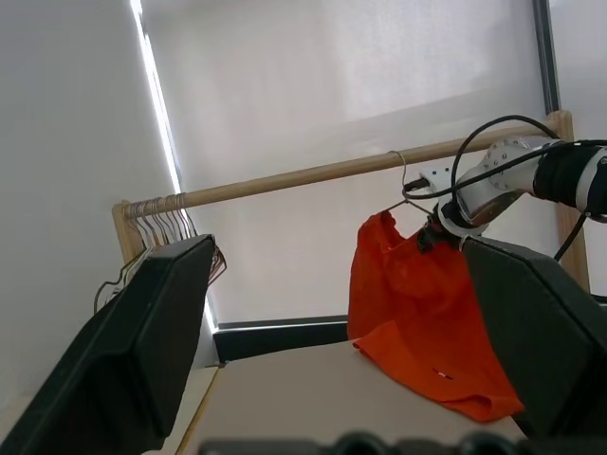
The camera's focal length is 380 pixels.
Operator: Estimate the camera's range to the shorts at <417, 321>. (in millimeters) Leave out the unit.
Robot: 615
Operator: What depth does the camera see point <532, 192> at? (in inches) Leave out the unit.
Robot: 15.4
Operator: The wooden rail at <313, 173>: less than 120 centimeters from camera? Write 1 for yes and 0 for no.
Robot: 1
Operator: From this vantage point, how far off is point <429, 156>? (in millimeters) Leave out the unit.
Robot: 556
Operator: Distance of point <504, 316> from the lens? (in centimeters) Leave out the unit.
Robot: 8.7
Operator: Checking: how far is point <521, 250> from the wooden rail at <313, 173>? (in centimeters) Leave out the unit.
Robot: 58.7
